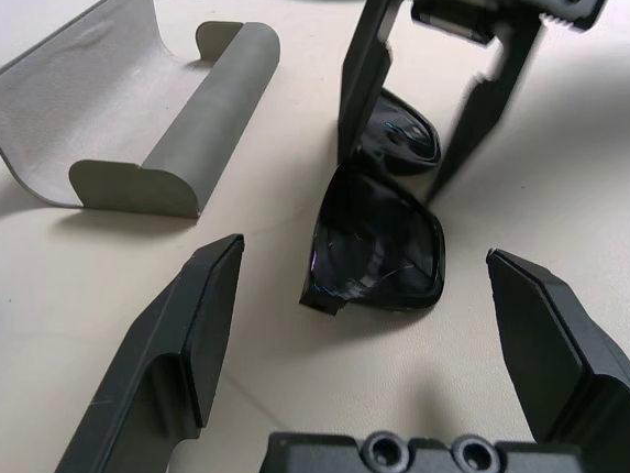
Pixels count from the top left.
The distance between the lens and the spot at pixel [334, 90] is 26.5 cm.
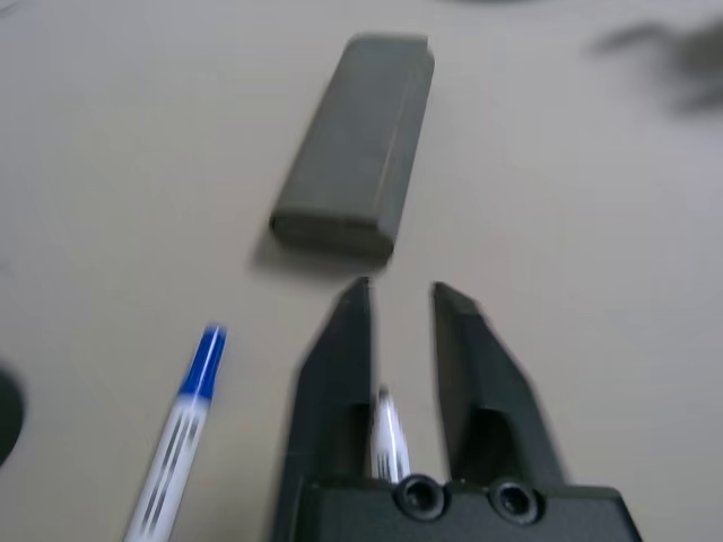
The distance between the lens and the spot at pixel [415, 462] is 16.7 cm.
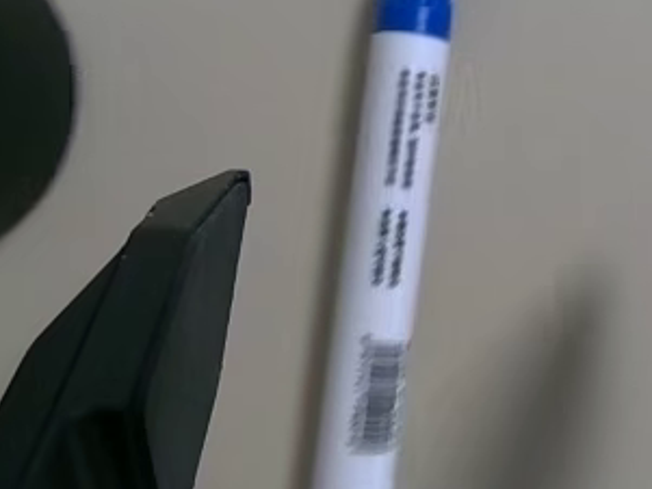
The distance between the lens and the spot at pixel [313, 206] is 15.9 cm.
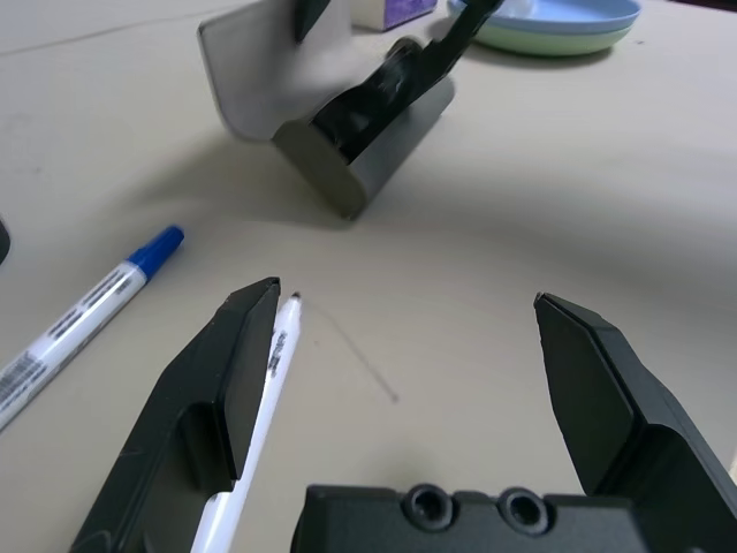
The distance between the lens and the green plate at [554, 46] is 41.7 cm.
